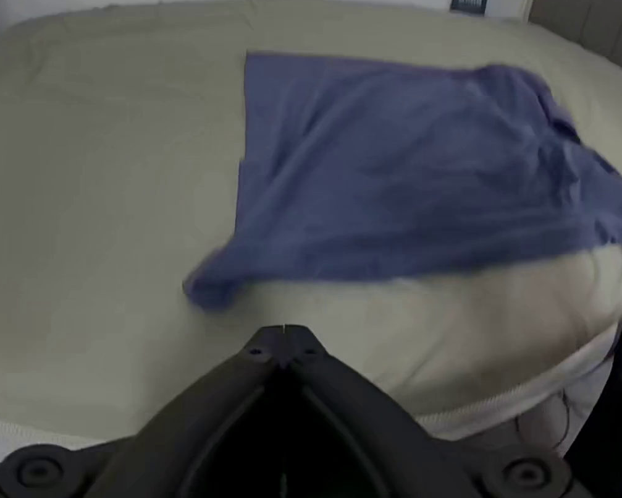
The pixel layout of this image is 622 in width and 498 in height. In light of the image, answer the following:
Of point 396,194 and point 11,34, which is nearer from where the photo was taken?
point 396,194

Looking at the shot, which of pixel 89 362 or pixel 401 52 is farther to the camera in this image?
pixel 401 52

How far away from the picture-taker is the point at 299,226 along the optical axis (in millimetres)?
316

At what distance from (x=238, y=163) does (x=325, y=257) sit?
0.143m

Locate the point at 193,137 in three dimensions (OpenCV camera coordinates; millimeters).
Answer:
(-138, -128, 379)

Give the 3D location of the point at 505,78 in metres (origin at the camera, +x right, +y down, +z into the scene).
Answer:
(0.355, -0.282, 0.513)

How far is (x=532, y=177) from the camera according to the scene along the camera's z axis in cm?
39.0

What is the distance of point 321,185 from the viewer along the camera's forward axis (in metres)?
0.348

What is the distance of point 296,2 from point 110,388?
3.319 feet

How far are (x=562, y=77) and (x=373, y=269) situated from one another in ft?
2.621

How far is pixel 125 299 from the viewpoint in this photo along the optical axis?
0.255m

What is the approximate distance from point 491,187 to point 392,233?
0.154 metres

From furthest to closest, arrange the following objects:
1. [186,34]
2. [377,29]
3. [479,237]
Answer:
[377,29]
[186,34]
[479,237]

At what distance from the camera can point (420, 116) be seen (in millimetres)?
441

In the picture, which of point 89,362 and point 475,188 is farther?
point 475,188

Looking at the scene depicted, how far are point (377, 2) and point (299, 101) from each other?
803mm

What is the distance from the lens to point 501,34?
0.815 metres

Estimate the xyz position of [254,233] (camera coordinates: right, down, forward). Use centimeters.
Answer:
(-4.9, -1.3, 30.6)

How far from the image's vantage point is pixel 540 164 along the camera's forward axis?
407 mm

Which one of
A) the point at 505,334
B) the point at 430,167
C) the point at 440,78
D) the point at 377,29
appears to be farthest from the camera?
the point at 377,29

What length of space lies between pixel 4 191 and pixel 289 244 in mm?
331

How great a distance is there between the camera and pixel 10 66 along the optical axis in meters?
0.475

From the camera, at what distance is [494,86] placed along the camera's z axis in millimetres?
513
